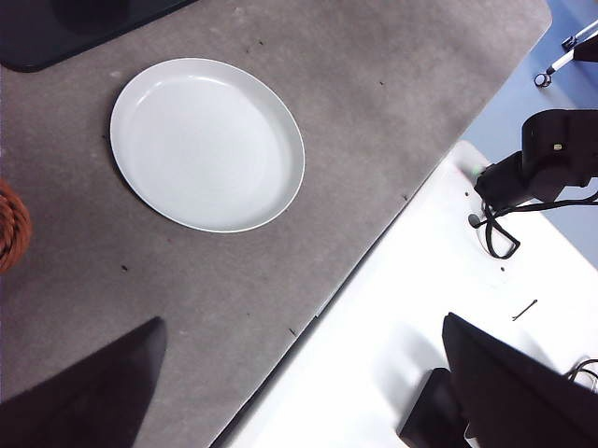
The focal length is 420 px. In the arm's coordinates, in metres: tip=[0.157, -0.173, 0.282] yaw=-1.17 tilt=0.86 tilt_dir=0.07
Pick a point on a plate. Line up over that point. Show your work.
Plate: at (207, 144)
Spot straight below the gripper: (192, 390)
Error right in the picture ~ -0.012 m (measured in the arm's xy plane; from this camera angle, the point appears right of the landing spot)
Error up in the picture ~ 0.227 m
Picture right, in the arm's axes = (cos(yaw), sin(yaw)) = (cos(-1.17), sin(-1.17)) = (0.390, -0.921)
Picture up, in the arm's axes = (-sin(yaw), cos(yaw)) = (0.921, 0.390)
Move = error right * picture right + error up * picture up = -0.012 * (0.390, -0.921) + 0.227 * (0.921, 0.390) = (0.204, 0.100) m
Goal = tip + move = (0.157, -0.173) + (0.204, 0.100) = (0.361, -0.073) m
Distance to move = sqrt(0.204**2 + 0.100**2) = 0.227 m
Lined up before the move (within 0.02 m)? 0.227 >= 0.02, so no
